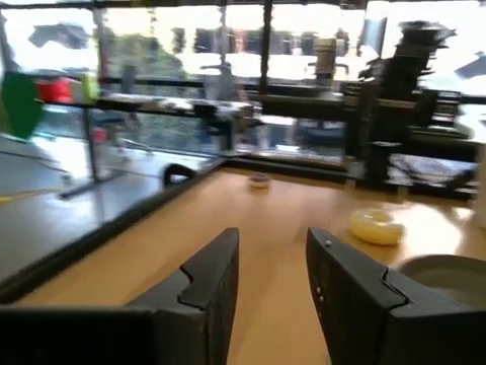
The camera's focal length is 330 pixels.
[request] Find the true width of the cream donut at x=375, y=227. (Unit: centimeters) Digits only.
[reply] 7.4
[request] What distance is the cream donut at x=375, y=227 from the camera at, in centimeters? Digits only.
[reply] 47.9
